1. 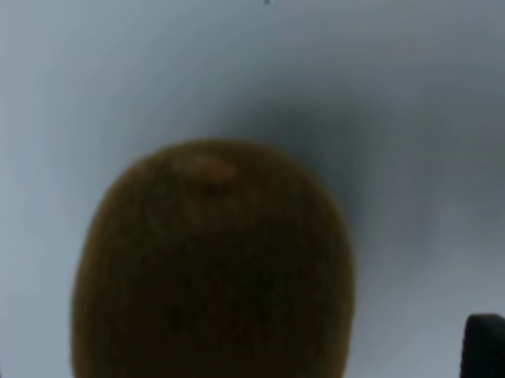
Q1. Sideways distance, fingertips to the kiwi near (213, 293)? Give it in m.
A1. left: 0.003 m

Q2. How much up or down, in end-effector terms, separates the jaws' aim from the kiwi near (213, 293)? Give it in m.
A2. up: 0.012 m

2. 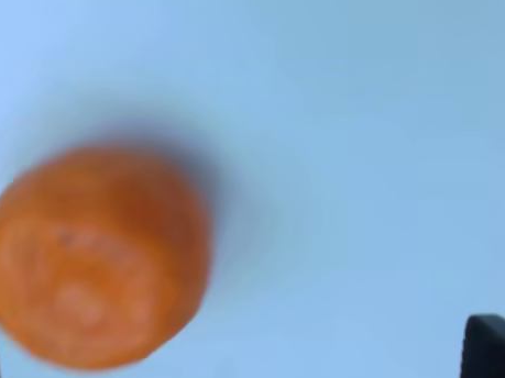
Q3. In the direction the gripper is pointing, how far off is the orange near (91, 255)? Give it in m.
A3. 0.064 m

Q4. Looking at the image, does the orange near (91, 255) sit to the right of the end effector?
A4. no

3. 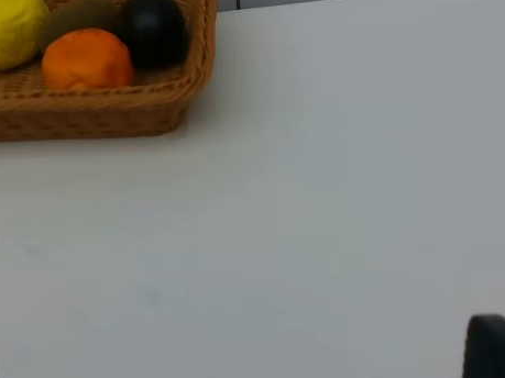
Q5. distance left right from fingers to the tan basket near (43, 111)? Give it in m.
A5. left: 0.124 m

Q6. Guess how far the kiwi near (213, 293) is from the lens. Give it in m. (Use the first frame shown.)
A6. 0.116 m

